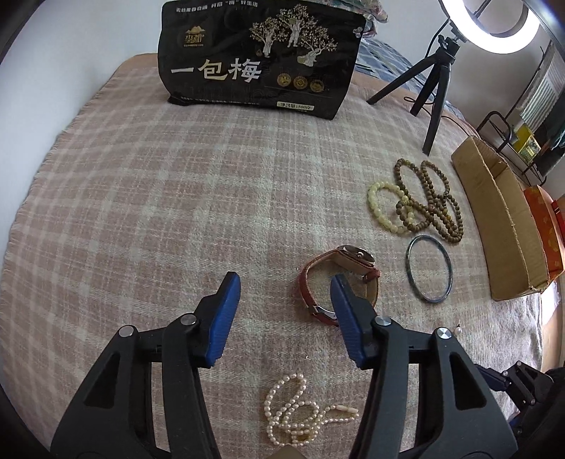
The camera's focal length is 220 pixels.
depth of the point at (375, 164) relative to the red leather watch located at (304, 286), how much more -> 87 millimeters
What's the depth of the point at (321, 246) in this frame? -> 172 millimeters
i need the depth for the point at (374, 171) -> 226 millimeters
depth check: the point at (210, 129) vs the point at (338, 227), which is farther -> the point at (210, 129)
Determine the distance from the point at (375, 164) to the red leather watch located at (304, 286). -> 169 millimeters
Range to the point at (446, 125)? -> 368 millimeters
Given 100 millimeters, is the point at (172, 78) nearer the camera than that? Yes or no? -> no
